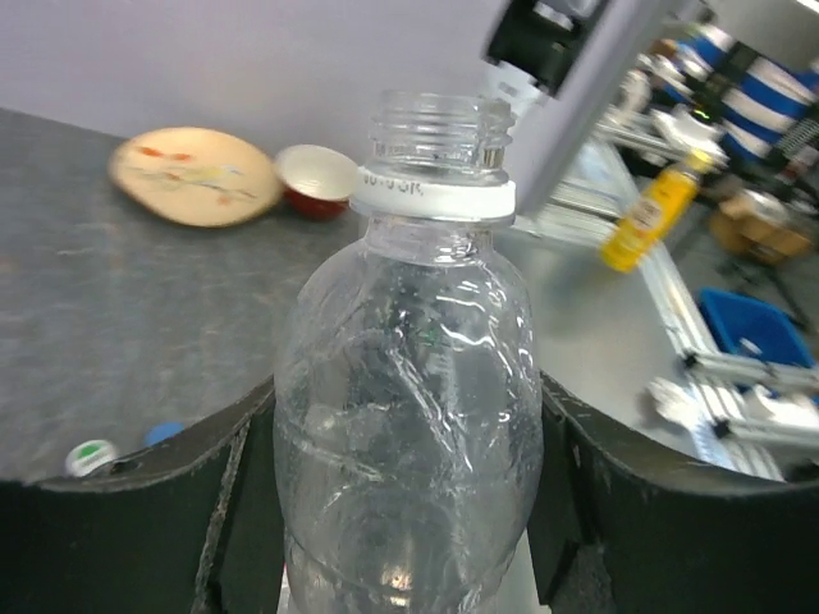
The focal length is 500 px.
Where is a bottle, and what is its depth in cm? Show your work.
Pixel: (663, 201)
Opposite edges: (611, 267), (703, 152)
Span in the image = sqrt((703 - 611)^2 + (267 - 152)^2) = 147 px
True span ≈ 22.1 cm
Distance = focal length * true span / span in the image = 500 * 22.1 / 147 = 75.2 cm
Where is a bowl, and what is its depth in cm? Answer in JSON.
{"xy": [320, 175], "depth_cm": 71.7}
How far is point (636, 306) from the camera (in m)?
0.813
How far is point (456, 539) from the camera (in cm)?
9.0
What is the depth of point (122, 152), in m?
0.645
